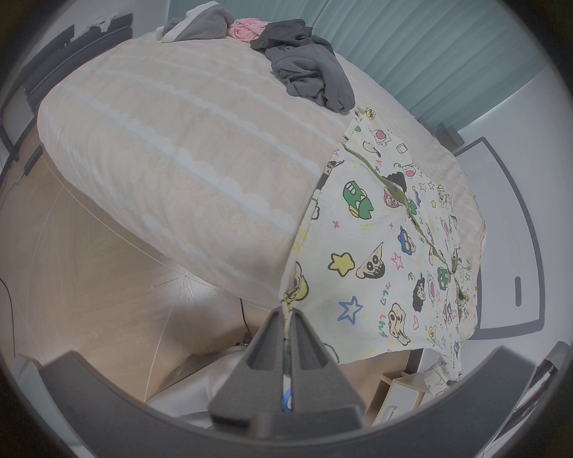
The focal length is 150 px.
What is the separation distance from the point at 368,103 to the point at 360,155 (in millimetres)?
382

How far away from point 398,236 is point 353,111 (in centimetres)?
29.2

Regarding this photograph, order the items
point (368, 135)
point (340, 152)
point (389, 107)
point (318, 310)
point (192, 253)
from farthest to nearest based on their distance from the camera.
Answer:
1. point (389, 107)
2. point (368, 135)
3. point (340, 152)
4. point (192, 253)
5. point (318, 310)

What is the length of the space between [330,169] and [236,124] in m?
0.123

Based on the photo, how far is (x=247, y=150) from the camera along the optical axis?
0.149 meters

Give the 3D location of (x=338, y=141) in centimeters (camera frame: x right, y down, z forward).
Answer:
(8.4, -14.0, 21.8)

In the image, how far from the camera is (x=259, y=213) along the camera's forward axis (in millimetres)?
139

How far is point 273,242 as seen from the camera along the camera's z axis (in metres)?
0.141

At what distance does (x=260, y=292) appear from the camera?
173 mm

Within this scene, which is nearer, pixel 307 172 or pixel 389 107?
pixel 307 172

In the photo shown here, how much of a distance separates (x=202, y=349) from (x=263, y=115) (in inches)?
23.65

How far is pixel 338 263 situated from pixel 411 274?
0.139 m

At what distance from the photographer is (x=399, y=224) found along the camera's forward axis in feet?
0.605

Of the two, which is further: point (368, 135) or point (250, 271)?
point (368, 135)

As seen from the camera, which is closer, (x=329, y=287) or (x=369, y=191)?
(x=329, y=287)

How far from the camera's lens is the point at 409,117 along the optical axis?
691mm

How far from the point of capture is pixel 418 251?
0.199 m

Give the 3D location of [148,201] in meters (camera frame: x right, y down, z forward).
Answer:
(-0.132, -0.027, 0.118)

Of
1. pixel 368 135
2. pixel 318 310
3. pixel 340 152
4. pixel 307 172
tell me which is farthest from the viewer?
pixel 368 135

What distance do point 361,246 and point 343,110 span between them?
11.10 inches

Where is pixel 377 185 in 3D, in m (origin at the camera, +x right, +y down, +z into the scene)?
(0.126, -0.061, 0.191)

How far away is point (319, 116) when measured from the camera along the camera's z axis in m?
0.225

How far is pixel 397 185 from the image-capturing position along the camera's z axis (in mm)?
213
